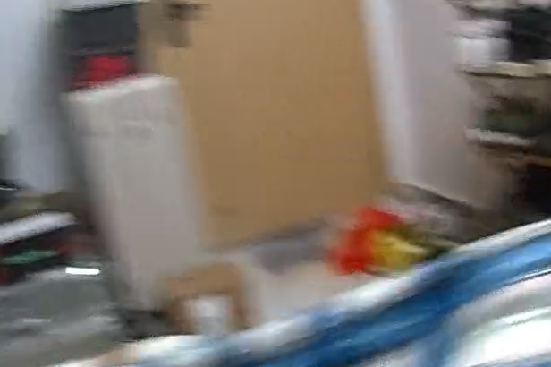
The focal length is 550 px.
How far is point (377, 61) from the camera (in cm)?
218.8
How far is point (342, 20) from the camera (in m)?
2.09
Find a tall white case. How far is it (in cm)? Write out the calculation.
Pixel: (131, 124)
Edges: (120, 82), (168, 275)
Span in pixels = √((168 − 120)² + (275 − 82)²) = 199 px
Actual span ≈ 58.5 cm
Distance from the camera = focal length × actual span ÷ span in pixels = 550 × 58.5 ÷ 199 = 161.7 cm
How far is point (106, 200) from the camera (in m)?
1.53
